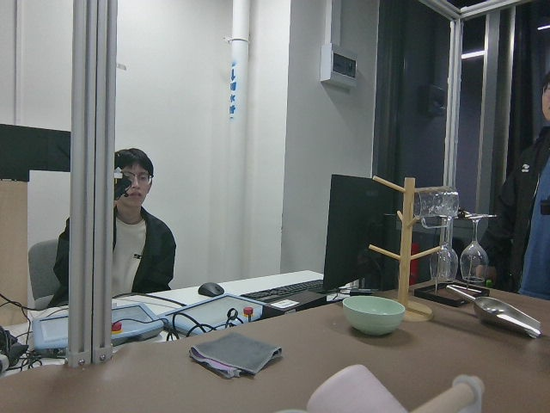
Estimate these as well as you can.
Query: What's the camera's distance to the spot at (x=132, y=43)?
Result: 2.56 m
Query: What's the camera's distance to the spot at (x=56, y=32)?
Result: 2.30 m
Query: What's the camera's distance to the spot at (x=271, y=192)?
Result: 2.70 m
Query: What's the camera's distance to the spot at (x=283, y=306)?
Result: 1.14 m
